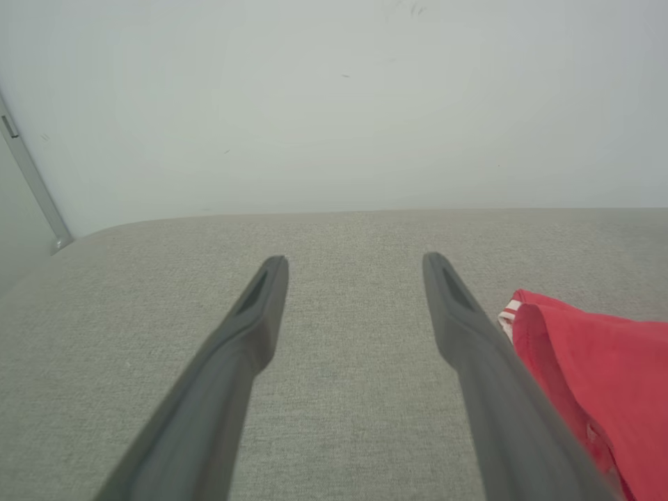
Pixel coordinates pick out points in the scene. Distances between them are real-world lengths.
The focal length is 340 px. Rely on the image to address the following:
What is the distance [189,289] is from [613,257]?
43.8 centimetres

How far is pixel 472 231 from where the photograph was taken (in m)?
0.404

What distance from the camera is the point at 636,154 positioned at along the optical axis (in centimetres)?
57.7

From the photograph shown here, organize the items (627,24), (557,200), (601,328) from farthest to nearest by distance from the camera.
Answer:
(557,200)
(627,24)
(601,328)

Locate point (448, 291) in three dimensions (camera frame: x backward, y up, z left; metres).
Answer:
(-0.088, -0.011, -0.030)

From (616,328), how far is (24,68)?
82.0 cm

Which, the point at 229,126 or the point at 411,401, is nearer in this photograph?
the point at 411,401

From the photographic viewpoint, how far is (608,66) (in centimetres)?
49.7

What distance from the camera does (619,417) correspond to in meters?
0.164

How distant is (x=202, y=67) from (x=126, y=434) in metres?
0.511

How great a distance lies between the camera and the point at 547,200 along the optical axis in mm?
633

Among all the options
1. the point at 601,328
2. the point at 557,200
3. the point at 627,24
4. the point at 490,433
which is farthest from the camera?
the point at 557,200

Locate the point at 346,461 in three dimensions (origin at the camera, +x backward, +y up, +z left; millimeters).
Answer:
(-201, -122, -8)

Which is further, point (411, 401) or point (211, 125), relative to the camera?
point (211, 125)

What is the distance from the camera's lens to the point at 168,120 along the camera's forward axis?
1.928 feet

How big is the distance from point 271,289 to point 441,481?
0.567 feet

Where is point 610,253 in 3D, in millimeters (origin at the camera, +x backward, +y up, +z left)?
(-344, -4, -304)

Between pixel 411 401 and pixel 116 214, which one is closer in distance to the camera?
pixel 411 401

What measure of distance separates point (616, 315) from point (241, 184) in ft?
1.923

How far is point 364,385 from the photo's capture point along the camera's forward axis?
239 millimetres

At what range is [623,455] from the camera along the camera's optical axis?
0.150m

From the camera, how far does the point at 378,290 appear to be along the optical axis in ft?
1.044

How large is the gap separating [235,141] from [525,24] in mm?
500
